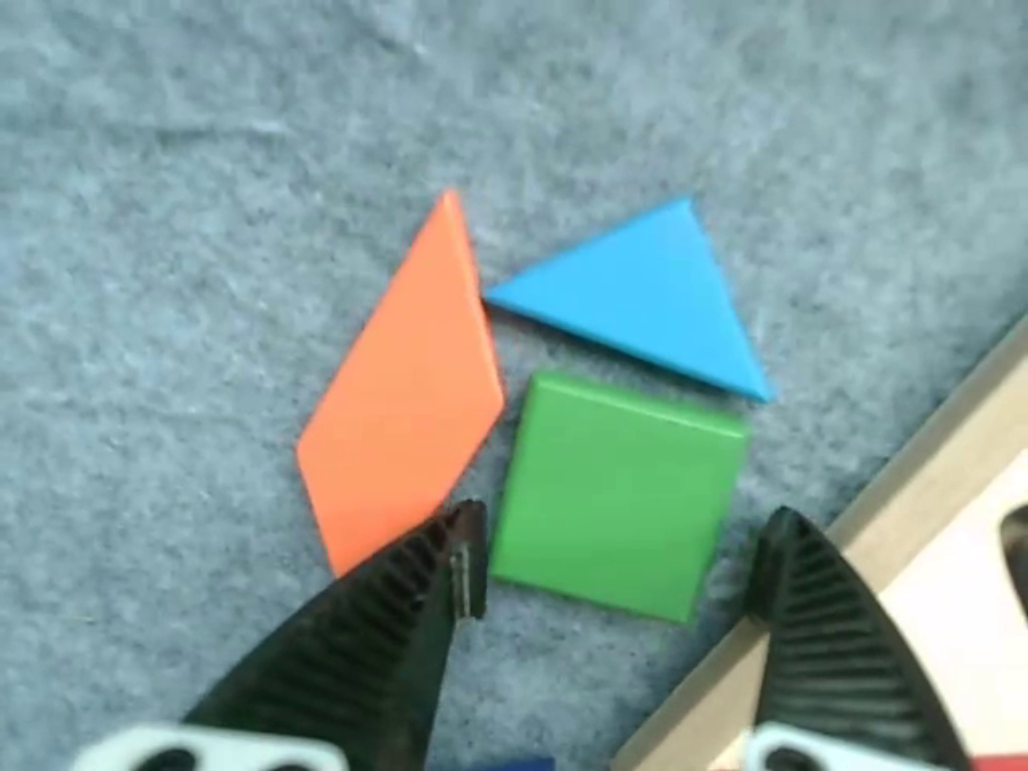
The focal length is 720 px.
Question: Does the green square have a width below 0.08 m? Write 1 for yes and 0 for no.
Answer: 1

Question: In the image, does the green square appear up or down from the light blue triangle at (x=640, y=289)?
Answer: down

